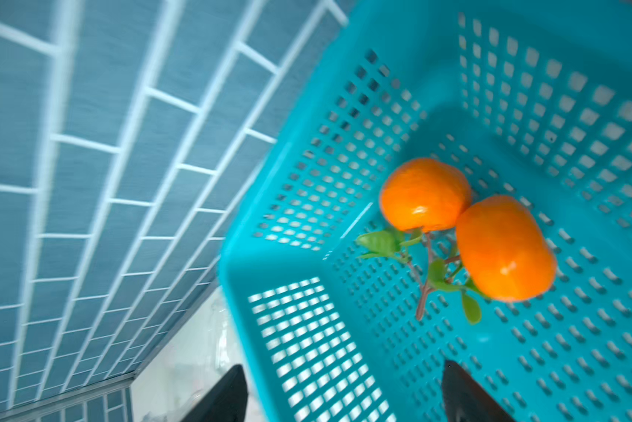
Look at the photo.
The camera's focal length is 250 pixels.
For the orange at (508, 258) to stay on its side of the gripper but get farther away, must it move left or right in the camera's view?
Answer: right
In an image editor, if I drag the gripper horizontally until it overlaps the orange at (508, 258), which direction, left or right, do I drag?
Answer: right
